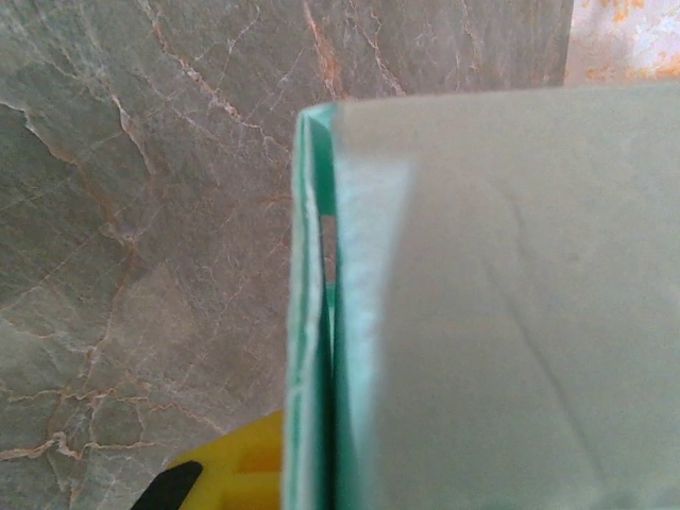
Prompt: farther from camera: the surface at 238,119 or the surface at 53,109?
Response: the surface at 238,119

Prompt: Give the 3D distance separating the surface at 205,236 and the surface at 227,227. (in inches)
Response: 0.4 in

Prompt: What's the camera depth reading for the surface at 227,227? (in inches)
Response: 6.0 in

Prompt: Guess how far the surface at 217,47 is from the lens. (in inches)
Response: 5.1 in

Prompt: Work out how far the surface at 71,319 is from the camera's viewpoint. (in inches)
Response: 4.8 in

